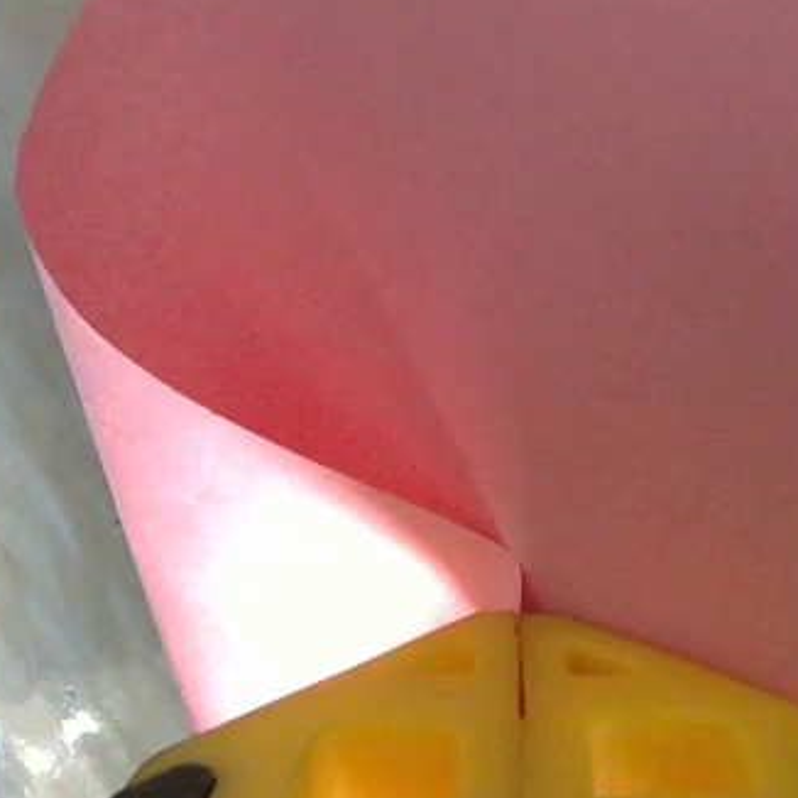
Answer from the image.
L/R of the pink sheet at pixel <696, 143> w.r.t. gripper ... right
